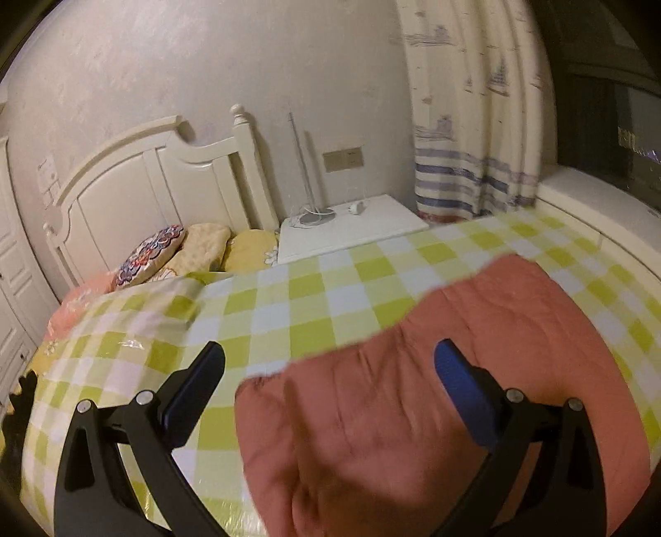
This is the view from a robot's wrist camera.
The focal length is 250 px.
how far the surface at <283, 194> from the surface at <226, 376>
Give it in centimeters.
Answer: 96.0
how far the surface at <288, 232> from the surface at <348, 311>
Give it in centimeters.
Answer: 73.4
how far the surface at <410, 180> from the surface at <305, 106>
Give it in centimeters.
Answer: 60.5
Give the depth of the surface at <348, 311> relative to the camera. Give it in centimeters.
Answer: 34.4
